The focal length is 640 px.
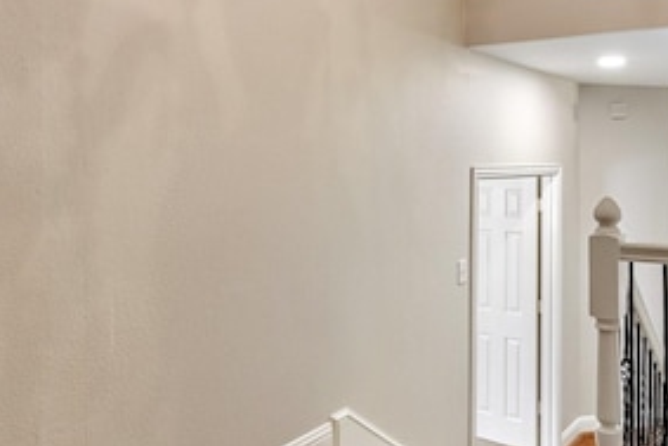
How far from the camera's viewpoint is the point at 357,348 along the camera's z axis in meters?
2.89

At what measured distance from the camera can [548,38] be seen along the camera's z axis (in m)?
3.13

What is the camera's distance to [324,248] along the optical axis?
105 inches

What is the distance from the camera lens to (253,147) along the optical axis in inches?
92.3

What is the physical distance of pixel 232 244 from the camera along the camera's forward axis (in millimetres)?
2309

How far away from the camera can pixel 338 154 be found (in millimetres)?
2692

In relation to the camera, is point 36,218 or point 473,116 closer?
point 36,218

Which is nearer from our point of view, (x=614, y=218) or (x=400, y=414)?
(x=614, y=218)

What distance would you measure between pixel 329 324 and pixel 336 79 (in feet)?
3.34

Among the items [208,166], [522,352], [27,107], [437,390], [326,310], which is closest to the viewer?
[27,107]

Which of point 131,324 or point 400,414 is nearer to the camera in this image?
point 131,324

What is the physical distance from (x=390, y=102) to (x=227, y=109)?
0.95 metres

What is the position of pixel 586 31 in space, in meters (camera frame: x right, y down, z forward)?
(1.27, -0.96, 2.98)

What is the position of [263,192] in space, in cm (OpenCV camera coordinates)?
(-24, -12, 240)

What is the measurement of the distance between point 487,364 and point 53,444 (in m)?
3.79

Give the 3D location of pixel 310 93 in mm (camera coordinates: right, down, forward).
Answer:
(-77, -520, 2529)

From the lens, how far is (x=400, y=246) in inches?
122

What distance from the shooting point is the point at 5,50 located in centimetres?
171

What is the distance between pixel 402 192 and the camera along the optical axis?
3.07 m

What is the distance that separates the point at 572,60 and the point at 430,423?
2.28 metres

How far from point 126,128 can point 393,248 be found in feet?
4.77

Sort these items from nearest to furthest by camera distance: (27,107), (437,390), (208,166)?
(27,107) → (208,166) → (437,390)

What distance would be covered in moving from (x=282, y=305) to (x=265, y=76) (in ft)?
2.81
